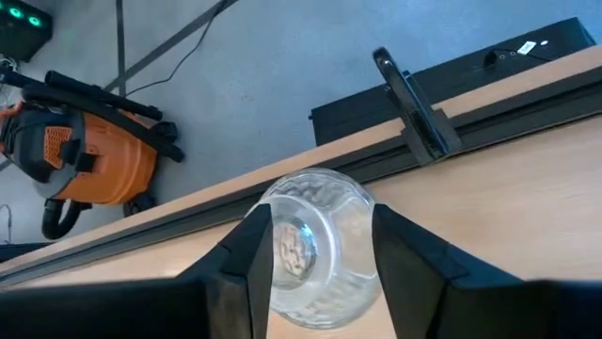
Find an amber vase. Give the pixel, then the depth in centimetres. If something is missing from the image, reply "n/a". n/a
In terms of depth, which comes first from the camera: the surface at column 509, row 200 or the surface at column 192, row 185? The surface at column 509, row 200.
Which object, the black frame rail at column 188, row 226 or the surface at column 546, row 136, has more distance to the camera? If something is missing from the image, reply "n/a". The black frame rail at column 188, row 226.
Tell me by how much the surface at column 432, row 22 is farther from the camera than the surface at column 546, row 322. About 94.7 cm.
